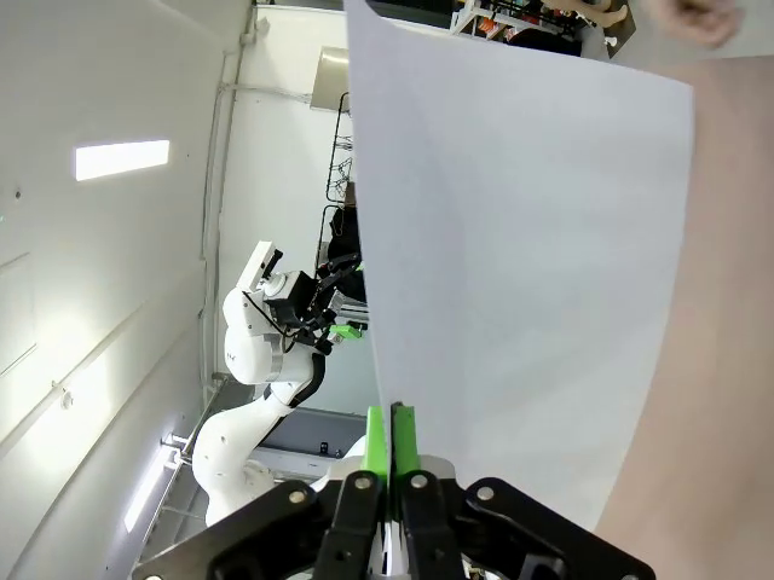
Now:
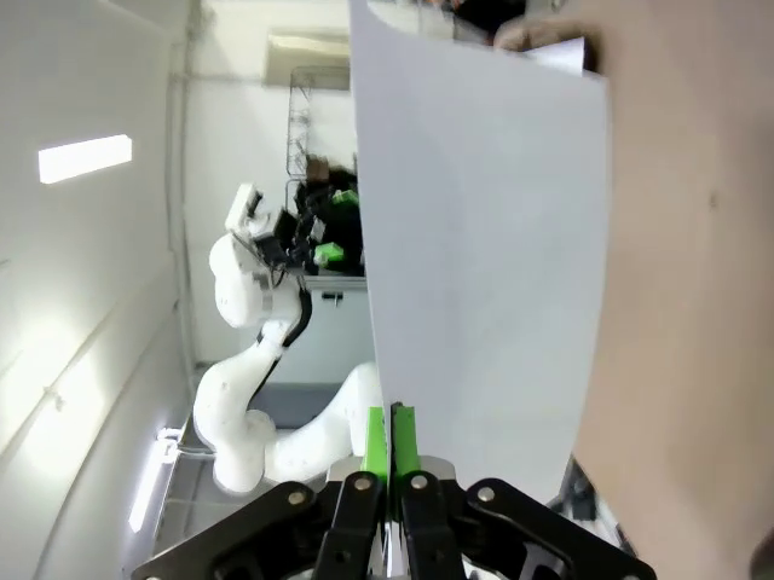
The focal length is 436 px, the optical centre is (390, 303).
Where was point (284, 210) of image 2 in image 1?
[304, 272]
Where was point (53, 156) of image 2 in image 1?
[89, 153]
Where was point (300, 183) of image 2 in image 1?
[338, 208]
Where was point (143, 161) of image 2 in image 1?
[180, 164]
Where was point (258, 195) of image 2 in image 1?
[277, 253]
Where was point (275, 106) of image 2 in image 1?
[321, 127]
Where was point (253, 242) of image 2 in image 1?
[266, 304]
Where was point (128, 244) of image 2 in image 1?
[158, 249]
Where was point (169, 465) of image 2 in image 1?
[171, 471]
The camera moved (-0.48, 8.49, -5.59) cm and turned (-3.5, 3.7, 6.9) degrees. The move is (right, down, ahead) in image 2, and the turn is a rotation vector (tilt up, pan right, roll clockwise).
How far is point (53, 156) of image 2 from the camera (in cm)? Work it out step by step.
Match in image 1: (89, 153)
Lens distortion: too large to triangulate
Depth by eye ≈ 175.1 cm
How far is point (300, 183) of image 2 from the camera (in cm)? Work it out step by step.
Match in image 1: (338, 208)
Lens distortion: small
Without the rotation = (338, 208) rotated by (3.5, -3.7, -6.9) degrees = (295, 187)
Shift in x = 295 − 300 = -5 px, too small to triangulate
Depth by eye ≈ 404.0 cm
